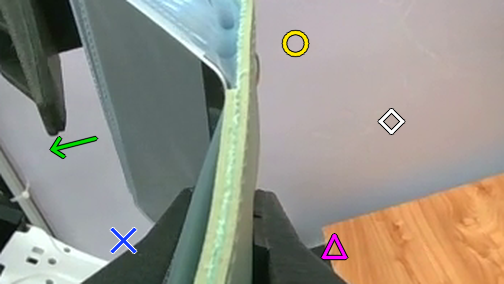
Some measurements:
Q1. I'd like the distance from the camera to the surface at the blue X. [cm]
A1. 81.0 centimetres

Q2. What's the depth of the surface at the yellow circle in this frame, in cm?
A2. 70.2 centimetres

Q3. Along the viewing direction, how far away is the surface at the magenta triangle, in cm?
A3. 75.9 centimetres

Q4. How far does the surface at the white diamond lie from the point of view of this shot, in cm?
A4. 75.9 centimetres

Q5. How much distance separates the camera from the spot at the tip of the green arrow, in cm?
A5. 73.8 centimetres

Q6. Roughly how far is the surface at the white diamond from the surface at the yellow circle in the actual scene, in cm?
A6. 16.0 centimetres

